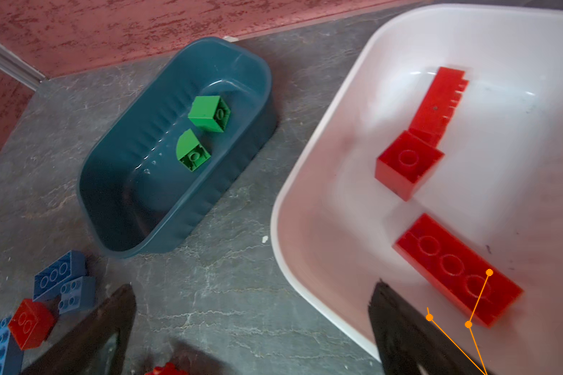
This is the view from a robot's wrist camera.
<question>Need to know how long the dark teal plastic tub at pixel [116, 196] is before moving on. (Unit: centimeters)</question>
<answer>~24.2 cm</answer>
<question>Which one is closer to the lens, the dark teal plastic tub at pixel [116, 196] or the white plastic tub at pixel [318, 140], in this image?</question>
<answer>the white plastic tub</answer>
